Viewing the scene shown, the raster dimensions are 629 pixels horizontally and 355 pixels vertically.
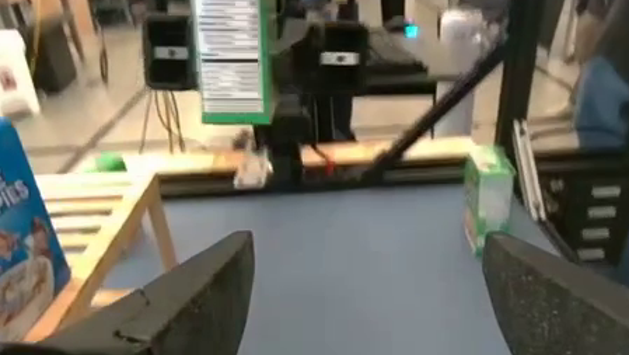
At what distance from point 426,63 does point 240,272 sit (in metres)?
1.070

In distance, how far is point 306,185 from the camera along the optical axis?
28.91 inches

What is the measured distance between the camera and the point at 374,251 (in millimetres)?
595

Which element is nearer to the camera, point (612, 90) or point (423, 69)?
point (612, 90)

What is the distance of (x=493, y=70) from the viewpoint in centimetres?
64.7

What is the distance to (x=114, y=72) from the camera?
14.957 feet

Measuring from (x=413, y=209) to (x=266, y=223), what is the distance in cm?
21.9

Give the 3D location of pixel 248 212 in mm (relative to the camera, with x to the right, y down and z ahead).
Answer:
(-99, 53, 695)

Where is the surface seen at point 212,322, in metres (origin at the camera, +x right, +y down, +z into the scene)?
(-0.018, 0.025, 0.080)

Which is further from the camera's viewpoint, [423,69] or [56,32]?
[56,32]

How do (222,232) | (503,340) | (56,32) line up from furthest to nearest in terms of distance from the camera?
(56,32) > (222,232) > (503,340)

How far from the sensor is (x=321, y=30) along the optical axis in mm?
367

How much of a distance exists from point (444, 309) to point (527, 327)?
0.443m

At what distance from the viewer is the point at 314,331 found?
1.591 ft

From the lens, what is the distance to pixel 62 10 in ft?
14.618

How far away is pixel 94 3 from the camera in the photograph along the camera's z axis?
16.434 feet

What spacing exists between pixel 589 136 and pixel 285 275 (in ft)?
2.040

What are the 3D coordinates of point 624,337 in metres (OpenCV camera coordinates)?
(0.043, 0.022, 0.061)

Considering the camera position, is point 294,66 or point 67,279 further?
point 294,66

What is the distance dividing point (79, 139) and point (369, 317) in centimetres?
312.5

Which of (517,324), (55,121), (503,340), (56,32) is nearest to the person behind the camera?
(517,324)

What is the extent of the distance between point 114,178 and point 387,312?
0.321 meters

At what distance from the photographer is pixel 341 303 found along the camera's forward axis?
518mm
